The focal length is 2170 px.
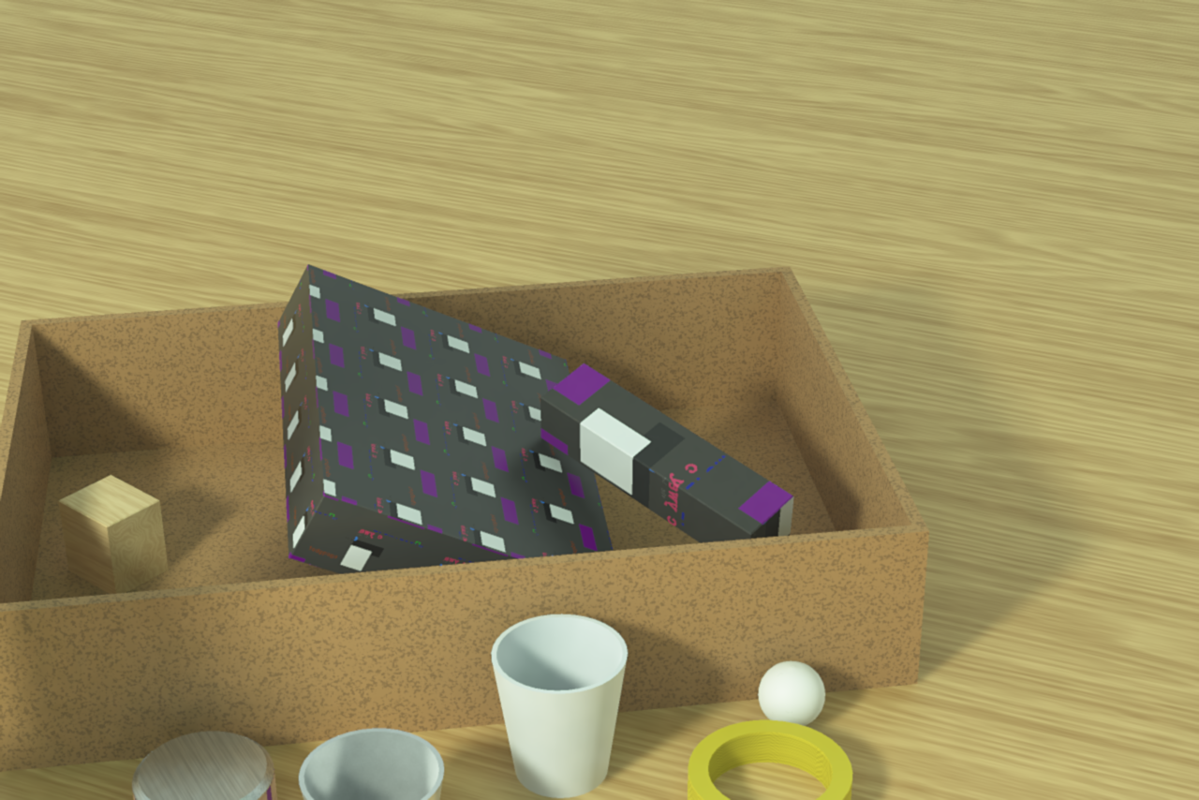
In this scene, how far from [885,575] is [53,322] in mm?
675

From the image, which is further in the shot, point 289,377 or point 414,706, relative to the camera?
point 289,377

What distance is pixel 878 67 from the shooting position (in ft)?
8.11

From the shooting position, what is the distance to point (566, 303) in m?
1.71

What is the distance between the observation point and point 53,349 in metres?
1.66

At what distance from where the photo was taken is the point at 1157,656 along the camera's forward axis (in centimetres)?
146.8

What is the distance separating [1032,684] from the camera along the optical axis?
144.1cm

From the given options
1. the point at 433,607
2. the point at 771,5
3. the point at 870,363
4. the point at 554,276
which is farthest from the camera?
the point at 771,5

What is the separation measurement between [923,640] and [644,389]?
0.37 metres

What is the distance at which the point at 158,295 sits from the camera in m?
1.97

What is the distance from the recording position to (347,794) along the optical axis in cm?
128.5

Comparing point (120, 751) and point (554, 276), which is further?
point (554, 276)

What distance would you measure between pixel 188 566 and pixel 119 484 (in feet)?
0.25

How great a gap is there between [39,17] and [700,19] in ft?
2.64

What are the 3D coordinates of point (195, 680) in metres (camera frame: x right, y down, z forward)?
(-0.253, 0.175, 1.357)

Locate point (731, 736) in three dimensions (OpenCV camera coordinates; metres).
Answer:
(0.082, 0.210, 1.355)

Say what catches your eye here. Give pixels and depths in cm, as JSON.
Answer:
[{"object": "ball", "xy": [791, 693], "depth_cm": 137.6}, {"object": "cup", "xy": [560, 722], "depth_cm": 130.2}]

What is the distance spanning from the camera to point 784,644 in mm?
1410
